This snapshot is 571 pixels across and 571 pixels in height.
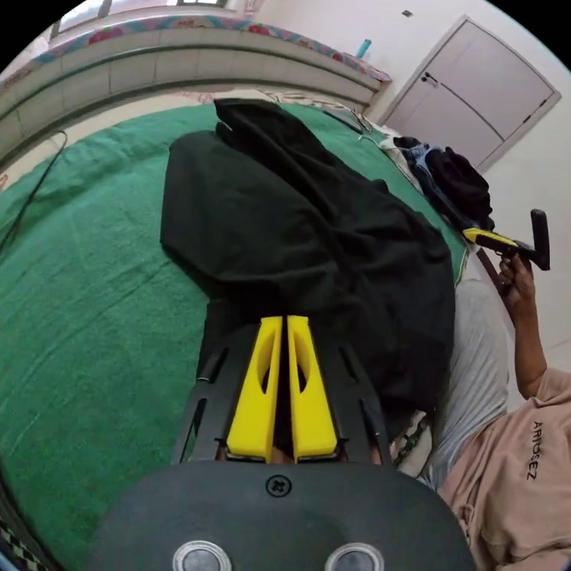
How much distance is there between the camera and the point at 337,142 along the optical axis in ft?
1.78

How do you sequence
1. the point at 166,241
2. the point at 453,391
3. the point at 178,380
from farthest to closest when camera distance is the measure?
the point at 453,391 > the point at 166,241 > the point at 178,380

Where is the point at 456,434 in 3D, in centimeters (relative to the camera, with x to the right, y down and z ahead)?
(34.8, 27.9, 26.8)

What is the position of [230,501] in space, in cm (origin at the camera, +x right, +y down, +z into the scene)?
(-1.4, 5.2, 3.3)

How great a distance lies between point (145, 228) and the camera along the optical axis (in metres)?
0.22

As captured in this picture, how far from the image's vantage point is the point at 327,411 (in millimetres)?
66

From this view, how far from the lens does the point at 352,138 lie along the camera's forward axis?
2.025ft

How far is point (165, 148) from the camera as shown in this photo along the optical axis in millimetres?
311

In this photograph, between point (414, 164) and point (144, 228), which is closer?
point (144, 228)

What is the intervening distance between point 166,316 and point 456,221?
0.83 metres

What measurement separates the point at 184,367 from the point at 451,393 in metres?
0.51

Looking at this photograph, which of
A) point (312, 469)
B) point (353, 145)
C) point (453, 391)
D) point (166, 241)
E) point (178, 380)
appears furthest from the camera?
point (353, 145)

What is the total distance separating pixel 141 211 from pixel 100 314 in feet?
0.46

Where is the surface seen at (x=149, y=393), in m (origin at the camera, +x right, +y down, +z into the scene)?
(-0.122, 0.091, 0.149)

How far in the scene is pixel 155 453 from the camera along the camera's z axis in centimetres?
12.5

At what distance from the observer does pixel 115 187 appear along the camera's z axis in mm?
247

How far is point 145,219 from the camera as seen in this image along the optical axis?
0.23 m

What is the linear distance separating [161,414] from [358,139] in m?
0.88

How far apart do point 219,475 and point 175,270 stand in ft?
0.68

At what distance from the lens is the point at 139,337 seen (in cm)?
16.8

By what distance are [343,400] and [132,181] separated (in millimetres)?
380

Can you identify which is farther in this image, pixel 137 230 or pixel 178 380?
pixel 137 230
